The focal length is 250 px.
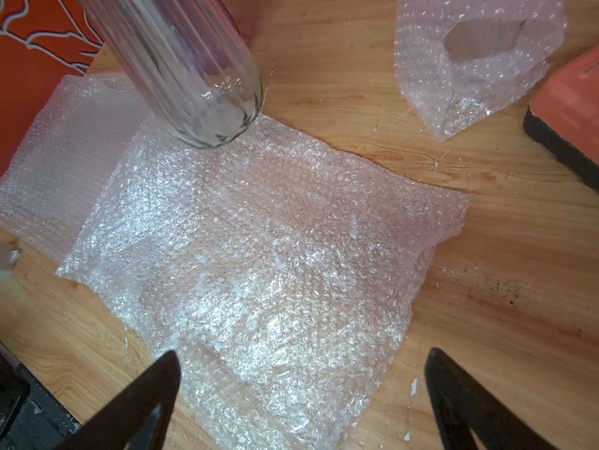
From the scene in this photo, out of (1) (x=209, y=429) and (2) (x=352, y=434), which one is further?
(1) (x=209, y=429)

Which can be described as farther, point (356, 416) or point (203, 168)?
point (203, 168)

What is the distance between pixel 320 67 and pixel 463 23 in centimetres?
21.2

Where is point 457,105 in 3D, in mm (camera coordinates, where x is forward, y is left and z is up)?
(217, -139, 98)

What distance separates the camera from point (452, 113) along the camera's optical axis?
224 millimetres

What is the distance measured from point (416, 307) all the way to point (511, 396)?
83 mm

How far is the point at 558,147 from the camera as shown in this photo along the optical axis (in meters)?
0.21

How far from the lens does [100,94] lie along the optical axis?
548 millimetres

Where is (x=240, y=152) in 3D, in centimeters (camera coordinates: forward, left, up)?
(35.7, 8.3, 9.6)

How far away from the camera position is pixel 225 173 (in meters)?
0.35

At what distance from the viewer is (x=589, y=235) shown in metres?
0.20

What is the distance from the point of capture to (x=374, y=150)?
28.8 cm

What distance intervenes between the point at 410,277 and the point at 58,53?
0.89 m

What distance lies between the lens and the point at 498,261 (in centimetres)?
21.5

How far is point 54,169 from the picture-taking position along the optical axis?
0.50m

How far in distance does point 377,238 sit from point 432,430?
0.15 meters

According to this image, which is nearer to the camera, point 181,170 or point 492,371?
point 492,371

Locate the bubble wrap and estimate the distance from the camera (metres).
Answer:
(262,241), 0.298 metres
